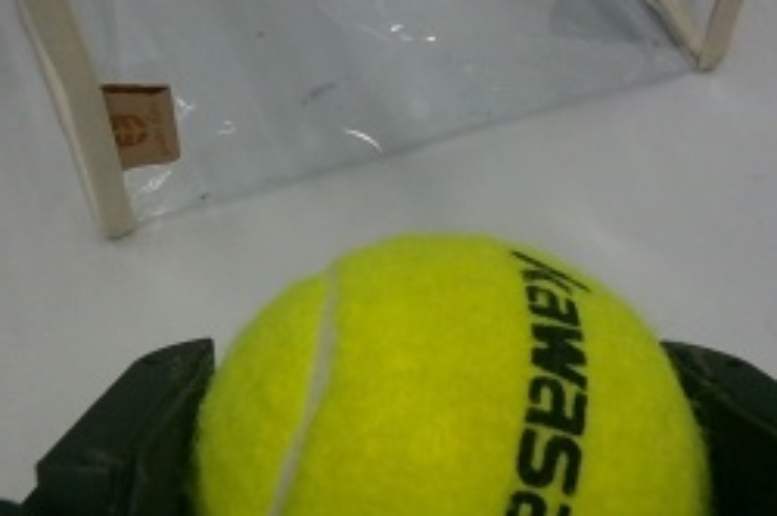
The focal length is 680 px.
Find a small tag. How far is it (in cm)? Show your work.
Location: (132, 122)
Edge pixels: (111, 128), (176, 118)
Apparent span = √((176 − 111)² + (128 − 118)²) = 66 px
True span ≈ 1.8 cm
Depth = focal length × true span ÷ apparent span = 680 × 1.8 ÷ 66 = 18.5 cm
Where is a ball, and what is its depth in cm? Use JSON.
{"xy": [452, 470], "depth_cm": 6.5}
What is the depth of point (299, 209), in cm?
23.3
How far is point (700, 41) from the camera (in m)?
0.276
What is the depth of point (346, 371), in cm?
7.0
